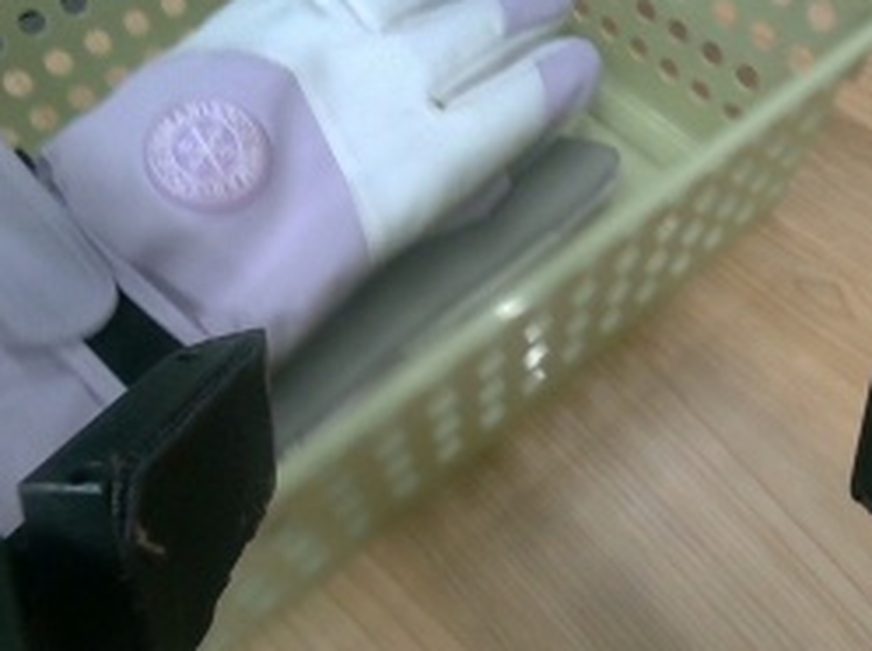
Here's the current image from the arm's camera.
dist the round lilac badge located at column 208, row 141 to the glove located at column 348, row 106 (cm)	3.8
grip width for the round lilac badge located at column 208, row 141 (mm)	28
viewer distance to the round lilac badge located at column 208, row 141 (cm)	18.9
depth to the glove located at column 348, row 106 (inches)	8.0
